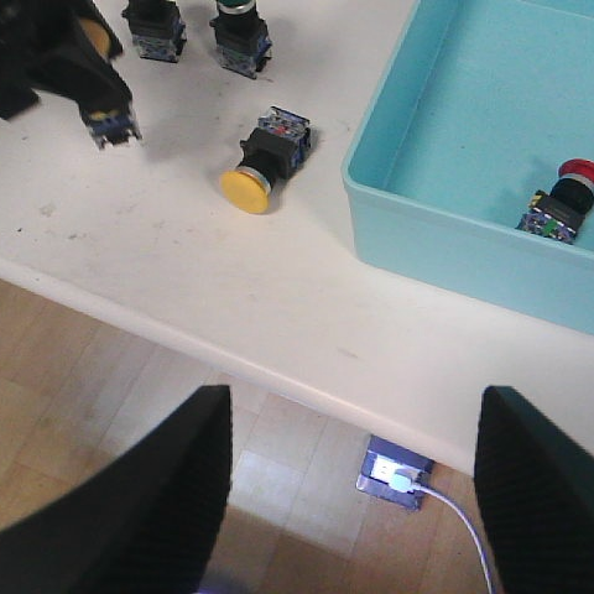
**Question:** If a pointer landed on the red cap @ [584, 167] when it was meant for the yellow button @ [240, 188], which direction would correct it, right or left?
**Answer:** left

**Question:** To avoid crossing, the arm entering from the image's right edge should take which object, the red cap @ [584, 167] or the yellow button @ [240, 188]?
**Answer:** the red cap

